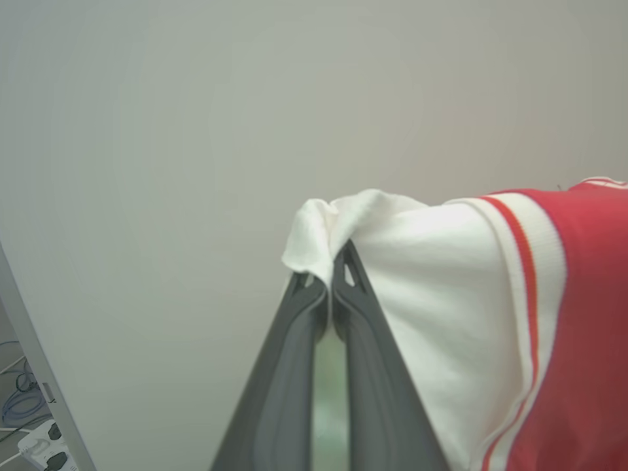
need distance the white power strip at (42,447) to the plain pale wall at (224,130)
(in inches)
37.8 inches
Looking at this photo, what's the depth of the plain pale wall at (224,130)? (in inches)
11.2 inches
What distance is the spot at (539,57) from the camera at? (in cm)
29.3 centimetres
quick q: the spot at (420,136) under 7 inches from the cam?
no
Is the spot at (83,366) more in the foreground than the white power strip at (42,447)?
yes
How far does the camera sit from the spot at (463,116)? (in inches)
11.9 inches
